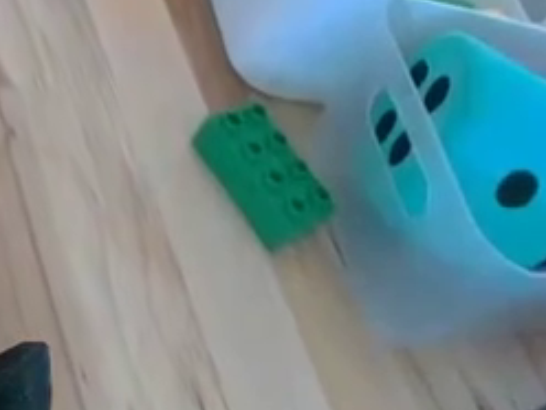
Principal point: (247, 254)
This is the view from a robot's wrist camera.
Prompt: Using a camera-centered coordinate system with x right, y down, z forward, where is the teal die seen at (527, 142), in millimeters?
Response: [109, -43, 279]

